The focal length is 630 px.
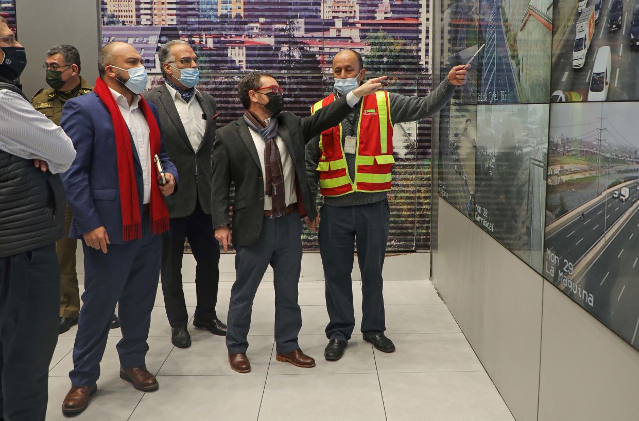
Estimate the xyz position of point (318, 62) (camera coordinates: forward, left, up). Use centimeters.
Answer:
(501, 0, 119)

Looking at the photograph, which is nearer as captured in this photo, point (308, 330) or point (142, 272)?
point (142, 272)

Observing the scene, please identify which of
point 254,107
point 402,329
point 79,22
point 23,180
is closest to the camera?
point 23,180

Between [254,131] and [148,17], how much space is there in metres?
2.19

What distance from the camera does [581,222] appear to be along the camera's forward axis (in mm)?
2013

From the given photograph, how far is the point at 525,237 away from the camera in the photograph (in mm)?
2604

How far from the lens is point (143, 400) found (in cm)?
316

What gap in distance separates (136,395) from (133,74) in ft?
5.16

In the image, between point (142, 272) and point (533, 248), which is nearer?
point (533, 248)

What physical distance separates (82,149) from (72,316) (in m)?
1.74

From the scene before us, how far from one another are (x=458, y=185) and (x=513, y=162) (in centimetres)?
124

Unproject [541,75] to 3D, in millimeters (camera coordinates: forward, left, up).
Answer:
(2388, -866, 524)

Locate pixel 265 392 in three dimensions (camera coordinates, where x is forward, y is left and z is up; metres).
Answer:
(3.21, 0.26, -0.91)

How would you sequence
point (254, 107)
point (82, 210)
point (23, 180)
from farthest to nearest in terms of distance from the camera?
point (254, 107)
point (82, 210)
point (23, 180)

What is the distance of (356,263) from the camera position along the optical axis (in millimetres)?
5189

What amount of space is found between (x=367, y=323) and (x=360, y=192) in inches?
33.0

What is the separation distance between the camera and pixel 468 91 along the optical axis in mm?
3670

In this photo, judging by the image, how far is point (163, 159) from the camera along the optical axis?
126 inches

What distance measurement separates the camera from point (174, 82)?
3673mm

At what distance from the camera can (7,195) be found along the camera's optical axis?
2252 mm

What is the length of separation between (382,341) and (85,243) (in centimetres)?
175

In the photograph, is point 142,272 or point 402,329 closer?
point 142,272

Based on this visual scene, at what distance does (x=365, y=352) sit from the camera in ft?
12.1
